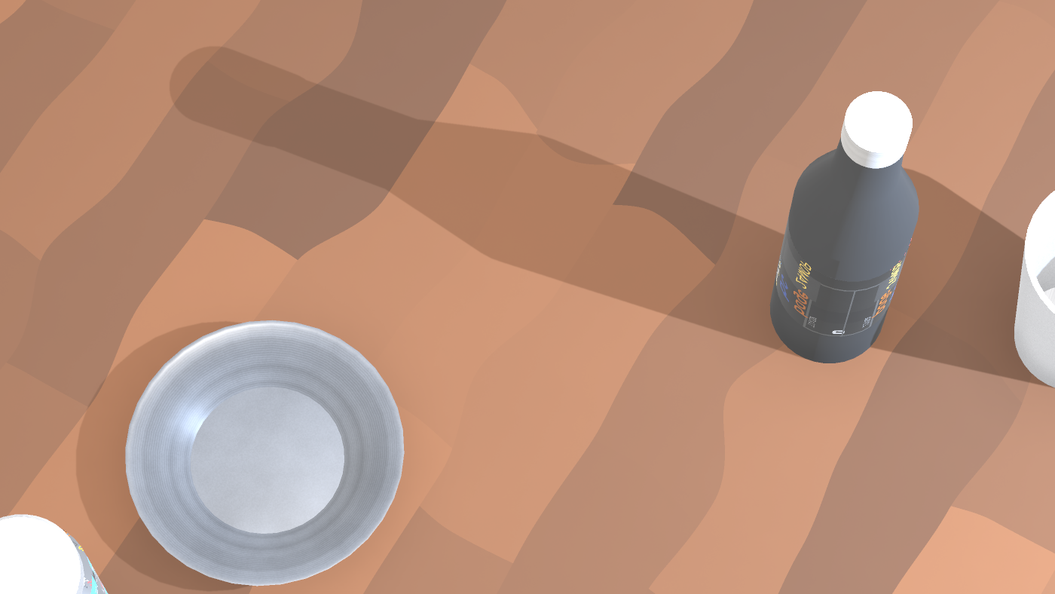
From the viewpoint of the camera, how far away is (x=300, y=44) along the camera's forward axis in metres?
1.477

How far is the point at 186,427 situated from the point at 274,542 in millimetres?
77

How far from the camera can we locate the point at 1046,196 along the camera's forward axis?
4.732 feet

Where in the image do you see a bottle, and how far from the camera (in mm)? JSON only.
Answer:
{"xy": [847, 236], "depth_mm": 1267}

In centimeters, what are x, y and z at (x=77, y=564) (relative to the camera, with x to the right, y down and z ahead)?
(-20.3, 12.1, 122.5)

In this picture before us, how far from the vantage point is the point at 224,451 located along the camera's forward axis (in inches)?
54.64

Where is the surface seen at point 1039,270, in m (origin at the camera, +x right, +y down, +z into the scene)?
(0.262, -0.014, 1.386)

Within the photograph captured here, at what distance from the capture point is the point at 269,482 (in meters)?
1.382

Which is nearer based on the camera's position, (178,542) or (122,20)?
(178,542)

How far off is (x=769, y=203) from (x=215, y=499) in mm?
331

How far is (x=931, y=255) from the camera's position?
4.692ft

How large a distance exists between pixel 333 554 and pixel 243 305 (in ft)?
0.494

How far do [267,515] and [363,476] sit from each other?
0.053 meters

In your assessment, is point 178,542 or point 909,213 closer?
point 909,213

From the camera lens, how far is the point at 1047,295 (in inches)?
55.79

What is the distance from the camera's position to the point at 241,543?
4.479ft

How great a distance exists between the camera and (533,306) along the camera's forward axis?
4.660 feet

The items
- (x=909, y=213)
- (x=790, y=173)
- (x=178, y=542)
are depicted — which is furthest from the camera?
(x=790, y=173)
